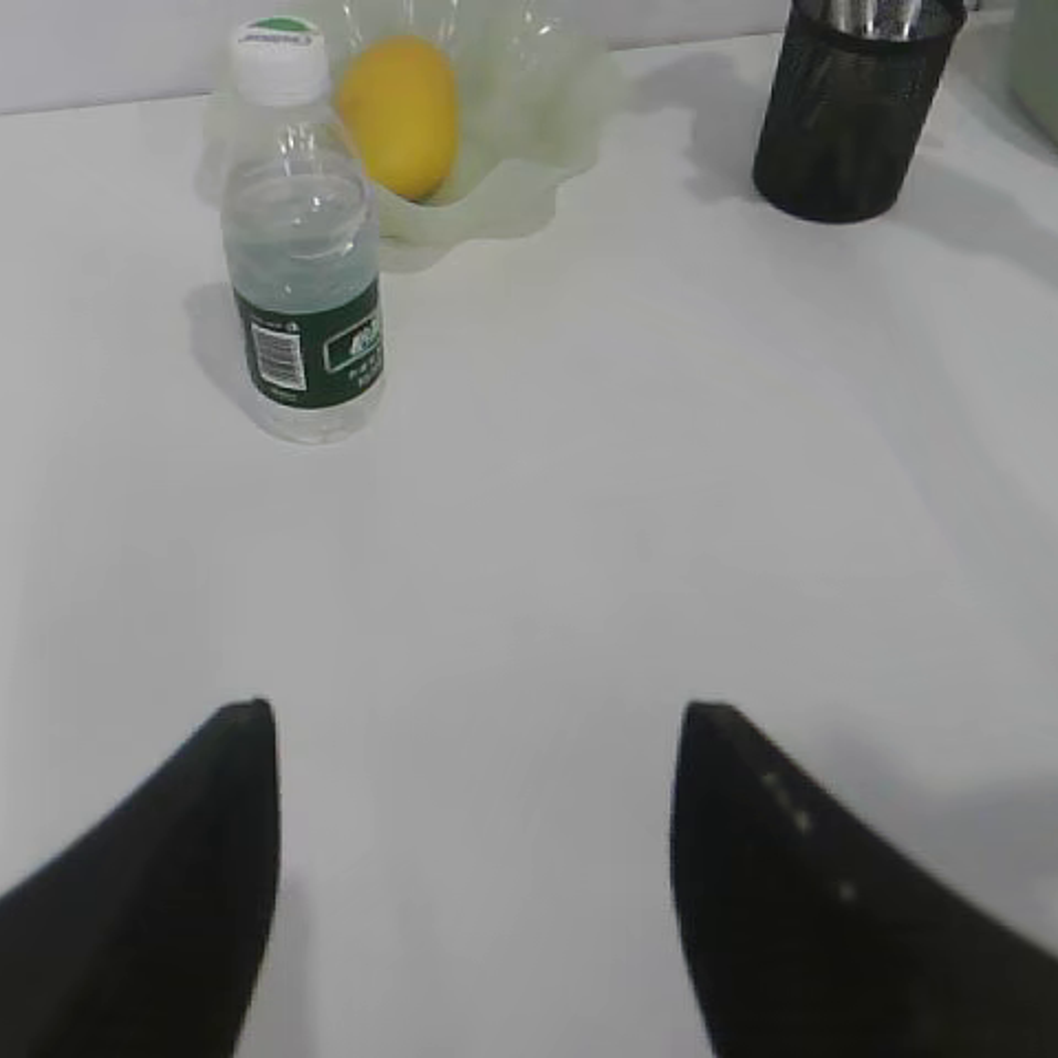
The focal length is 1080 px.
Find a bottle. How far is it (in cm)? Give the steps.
Pixel: (300, 208)
Edge pixels: (223, 242), (376, 218)
Size in the image = √((376 - 223)² + (242 - 218)²) = 155 px
Physical size ≈ 5.8 cm
Depth = focal length × physical size / size in the image = 1080 × 5.8 / 155 = 40.4 cm
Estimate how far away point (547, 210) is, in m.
0.576
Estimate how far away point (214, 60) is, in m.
0.647
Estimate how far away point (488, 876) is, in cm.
35.4
